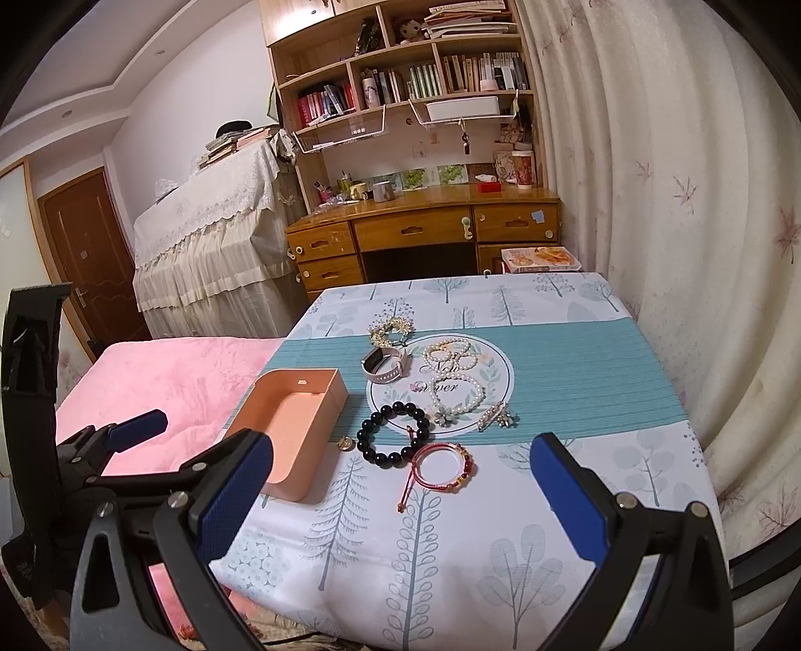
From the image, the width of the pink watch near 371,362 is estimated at 7 cm.
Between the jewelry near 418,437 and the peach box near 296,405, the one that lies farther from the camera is the peach box.
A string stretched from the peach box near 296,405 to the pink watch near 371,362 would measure 13 cm.
